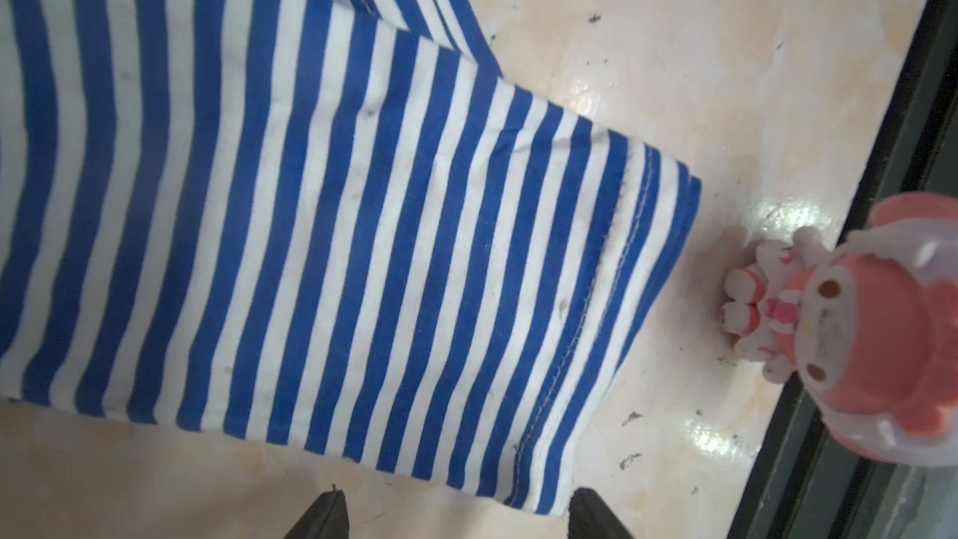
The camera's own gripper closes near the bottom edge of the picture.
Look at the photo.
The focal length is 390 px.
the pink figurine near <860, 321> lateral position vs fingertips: right: 4 in
